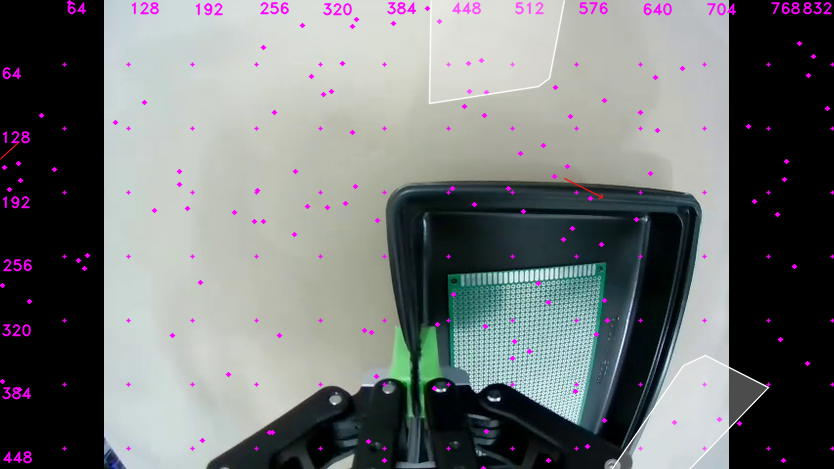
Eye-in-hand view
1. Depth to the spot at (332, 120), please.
I'd estimate 143 mm.
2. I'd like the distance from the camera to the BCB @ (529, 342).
160 mm or so.
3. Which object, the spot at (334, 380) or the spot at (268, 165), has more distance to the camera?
That would be the spot at (334, 380).
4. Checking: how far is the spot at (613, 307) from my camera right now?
About 156 mm from the camera.
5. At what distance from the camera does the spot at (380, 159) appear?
147 mm or so.
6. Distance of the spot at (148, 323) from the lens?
The depth is 168 mm.
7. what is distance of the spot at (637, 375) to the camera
The camera is 148 mm from the spot at (637, 375).
